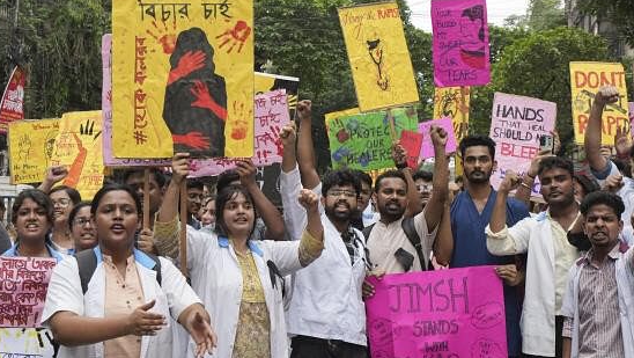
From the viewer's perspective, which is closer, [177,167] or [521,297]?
[177,167]

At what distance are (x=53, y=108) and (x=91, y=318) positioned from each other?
2349cm

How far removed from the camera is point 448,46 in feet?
28.2

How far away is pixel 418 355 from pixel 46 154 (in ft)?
19.6

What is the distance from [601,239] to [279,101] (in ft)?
10.9

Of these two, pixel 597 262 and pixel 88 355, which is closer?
pixel 88 355

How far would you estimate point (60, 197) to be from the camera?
6610 mm

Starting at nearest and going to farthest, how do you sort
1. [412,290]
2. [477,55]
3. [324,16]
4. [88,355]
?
[88,355] < [412,290] < [477,55] < [324,16]

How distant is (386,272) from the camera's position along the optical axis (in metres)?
5.85

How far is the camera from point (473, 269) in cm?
577

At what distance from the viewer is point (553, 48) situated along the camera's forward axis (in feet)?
96.3

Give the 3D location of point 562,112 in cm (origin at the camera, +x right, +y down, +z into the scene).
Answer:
(749, -201, 2868)

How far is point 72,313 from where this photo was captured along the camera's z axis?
3730mm

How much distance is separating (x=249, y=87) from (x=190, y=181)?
1478 mm

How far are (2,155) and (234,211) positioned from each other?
25.7 meters

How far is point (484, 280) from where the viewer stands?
5763 mm

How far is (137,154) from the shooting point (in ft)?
17.1

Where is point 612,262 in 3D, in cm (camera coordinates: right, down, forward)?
(162, 46, 516)

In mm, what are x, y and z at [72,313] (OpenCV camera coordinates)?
(-971, 533, 3730)

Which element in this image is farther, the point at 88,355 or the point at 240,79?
the point at 240,79

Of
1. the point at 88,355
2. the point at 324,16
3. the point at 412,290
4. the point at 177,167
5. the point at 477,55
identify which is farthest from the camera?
the point at 324,16

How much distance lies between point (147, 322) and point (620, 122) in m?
7.60

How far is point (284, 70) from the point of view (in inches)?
1301
